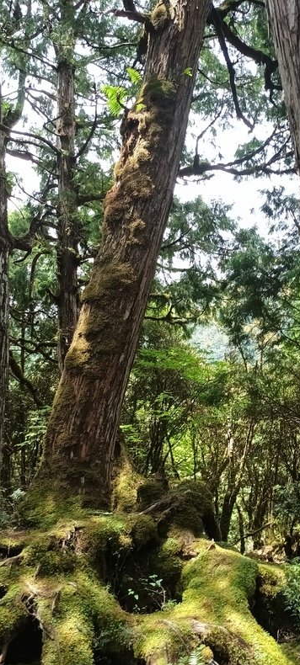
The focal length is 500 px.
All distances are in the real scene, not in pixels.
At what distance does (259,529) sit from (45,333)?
5.54m

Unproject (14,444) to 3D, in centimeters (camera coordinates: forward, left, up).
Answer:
(913, 249, -206)

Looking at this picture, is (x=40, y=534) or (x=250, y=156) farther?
(x=250, y=156)

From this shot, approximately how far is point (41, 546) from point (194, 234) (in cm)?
612

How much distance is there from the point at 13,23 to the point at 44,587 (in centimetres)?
605

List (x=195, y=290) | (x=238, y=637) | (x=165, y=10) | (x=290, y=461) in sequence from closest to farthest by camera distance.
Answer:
(x=238, y=637)
(x=165, y=10)
(x=290, y=461)
(x=195, y=290)

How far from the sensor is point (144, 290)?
4.11 meters

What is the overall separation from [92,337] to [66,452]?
2.90 ft

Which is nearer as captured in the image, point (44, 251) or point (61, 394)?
point (61, 394)

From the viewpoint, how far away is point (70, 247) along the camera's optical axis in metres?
7.95

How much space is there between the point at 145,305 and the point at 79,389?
0.90 metres

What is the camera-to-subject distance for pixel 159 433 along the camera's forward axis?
27.6 ft

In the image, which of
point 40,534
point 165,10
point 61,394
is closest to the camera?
point 40,534

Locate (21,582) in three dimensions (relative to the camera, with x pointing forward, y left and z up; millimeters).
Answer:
(2766, 728, -1421)

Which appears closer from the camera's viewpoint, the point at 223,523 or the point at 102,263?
the point at 102,263

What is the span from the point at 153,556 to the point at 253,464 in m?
4.20

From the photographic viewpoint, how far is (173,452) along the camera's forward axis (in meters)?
8.53

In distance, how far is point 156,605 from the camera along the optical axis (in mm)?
3192

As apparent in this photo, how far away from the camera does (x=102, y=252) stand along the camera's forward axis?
4148mm

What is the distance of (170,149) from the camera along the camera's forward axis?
4.31 meters

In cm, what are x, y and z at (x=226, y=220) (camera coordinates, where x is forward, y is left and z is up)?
(839, -124, 182)

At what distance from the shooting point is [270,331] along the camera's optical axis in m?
7.27

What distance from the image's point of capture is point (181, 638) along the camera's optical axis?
2.46 metres
